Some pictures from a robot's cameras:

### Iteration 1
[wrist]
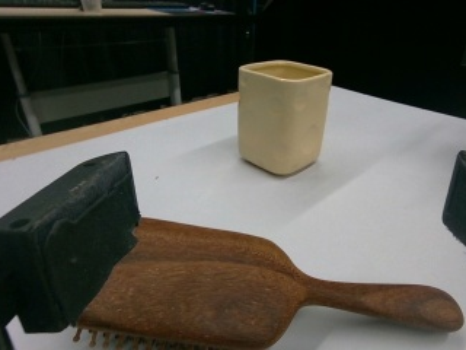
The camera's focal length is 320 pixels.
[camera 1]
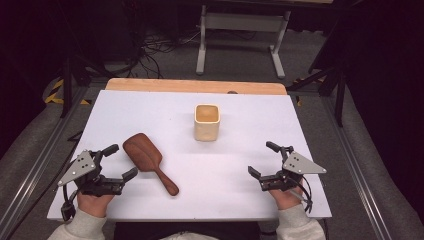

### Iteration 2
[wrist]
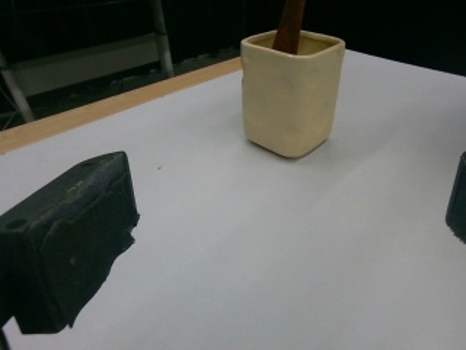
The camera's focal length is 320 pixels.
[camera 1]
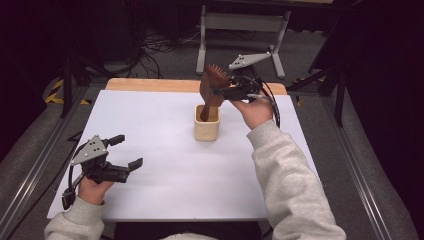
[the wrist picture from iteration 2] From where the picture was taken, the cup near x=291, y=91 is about 11.3 inches away.
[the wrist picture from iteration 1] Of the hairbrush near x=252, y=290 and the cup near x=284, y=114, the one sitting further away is the cup.
